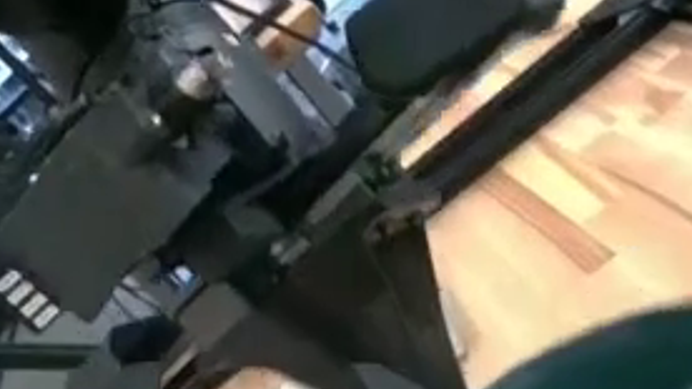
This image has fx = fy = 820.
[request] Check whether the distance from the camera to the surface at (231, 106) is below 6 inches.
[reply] no
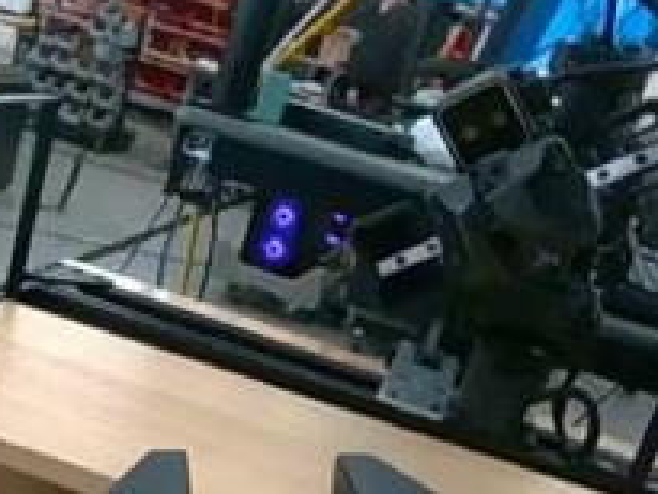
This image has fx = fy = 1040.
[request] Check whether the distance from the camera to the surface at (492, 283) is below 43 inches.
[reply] yes
